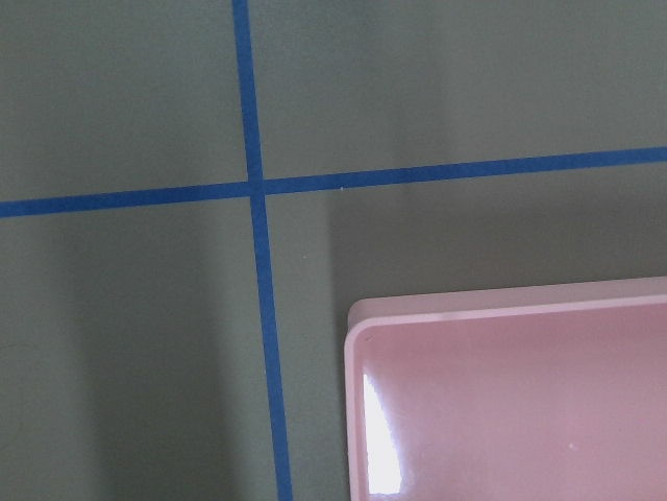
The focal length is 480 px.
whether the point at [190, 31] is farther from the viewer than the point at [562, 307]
Yep
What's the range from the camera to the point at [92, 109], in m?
0.313m
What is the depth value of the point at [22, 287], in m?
0.319m
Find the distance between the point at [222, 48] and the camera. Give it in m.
0.314m
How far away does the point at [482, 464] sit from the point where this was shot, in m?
0.339m
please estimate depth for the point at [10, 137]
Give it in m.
0.312m
